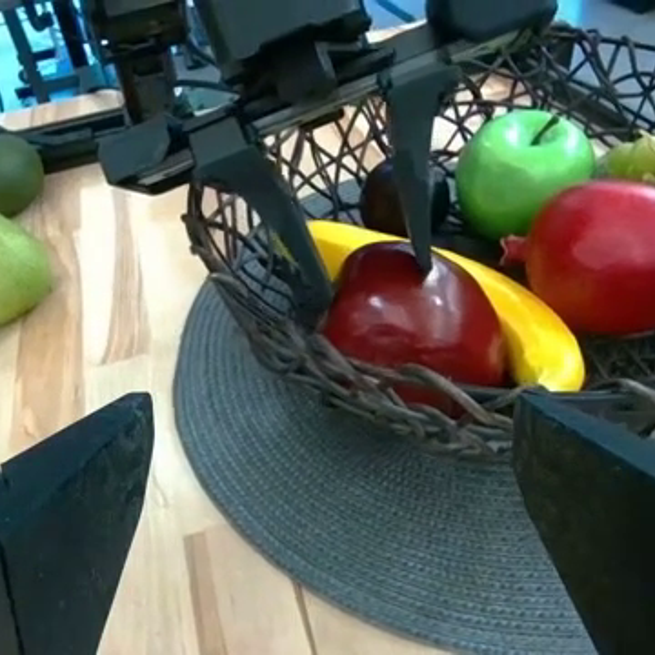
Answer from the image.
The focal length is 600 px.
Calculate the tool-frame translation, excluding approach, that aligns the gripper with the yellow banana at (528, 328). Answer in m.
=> Move the gripper 0.094 metres right and 0.037 metres down.
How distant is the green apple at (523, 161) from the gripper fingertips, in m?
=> I'd put it at 0.276 metres.
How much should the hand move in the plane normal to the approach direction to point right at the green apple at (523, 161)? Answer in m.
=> To center the green apple at (523, 161) on the tool axis, the gripper moves 0.120 metres right and 0.025 metres up.
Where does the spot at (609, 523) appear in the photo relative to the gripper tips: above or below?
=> The spot at (609, 523) appears below the gripper tips in the photo.
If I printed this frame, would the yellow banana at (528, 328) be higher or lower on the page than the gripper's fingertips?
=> The yellow banana at (528, 328) is higher in the frame.
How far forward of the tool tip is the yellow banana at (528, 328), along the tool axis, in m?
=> Something like 0.147 metres.
